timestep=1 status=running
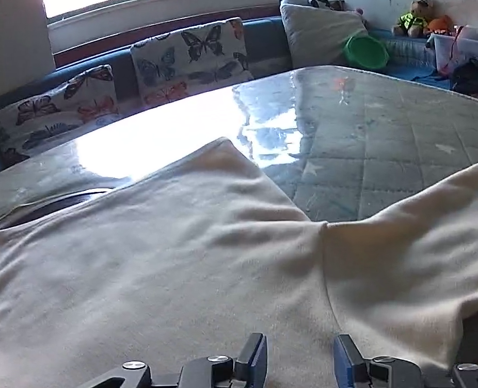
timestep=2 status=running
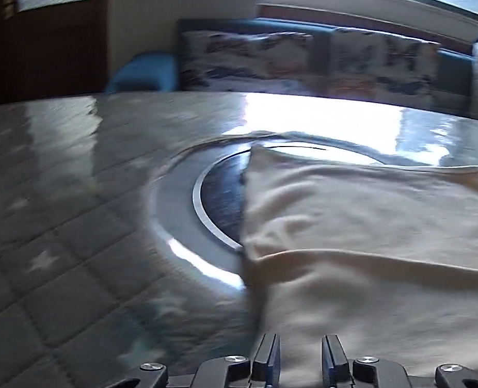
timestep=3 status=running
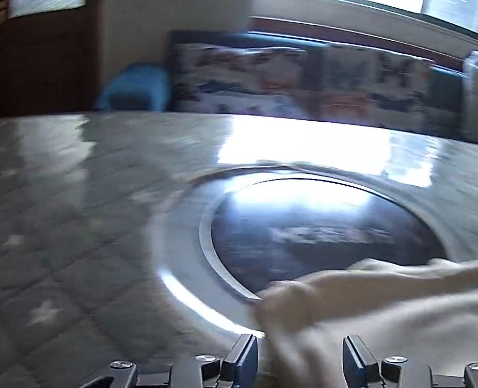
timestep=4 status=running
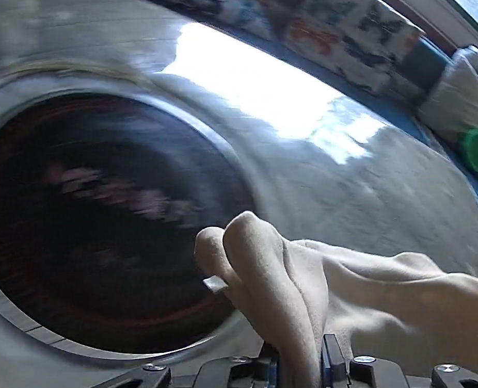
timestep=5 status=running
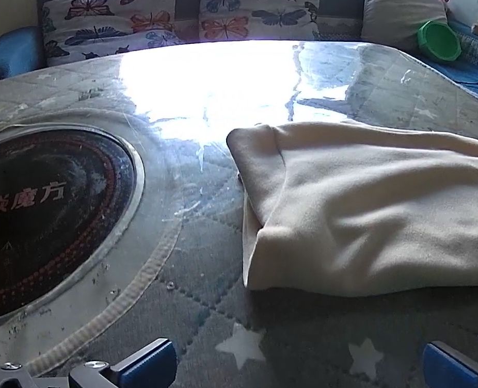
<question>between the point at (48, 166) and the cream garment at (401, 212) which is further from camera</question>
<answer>The point at (48, 166)</answer>
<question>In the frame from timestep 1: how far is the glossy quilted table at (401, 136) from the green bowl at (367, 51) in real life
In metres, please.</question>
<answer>1.91 m</answer>
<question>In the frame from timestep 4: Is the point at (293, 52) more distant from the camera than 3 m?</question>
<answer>No</answer>
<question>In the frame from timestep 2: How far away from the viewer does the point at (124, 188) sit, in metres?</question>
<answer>0.34 m</answer>
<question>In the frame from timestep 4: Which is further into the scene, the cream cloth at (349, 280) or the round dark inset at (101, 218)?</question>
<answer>The round dark inset</answer>
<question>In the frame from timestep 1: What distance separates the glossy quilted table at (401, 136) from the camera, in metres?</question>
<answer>0.37 m</answer>
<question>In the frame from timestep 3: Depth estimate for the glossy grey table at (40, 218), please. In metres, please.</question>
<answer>0.31 m</answer>
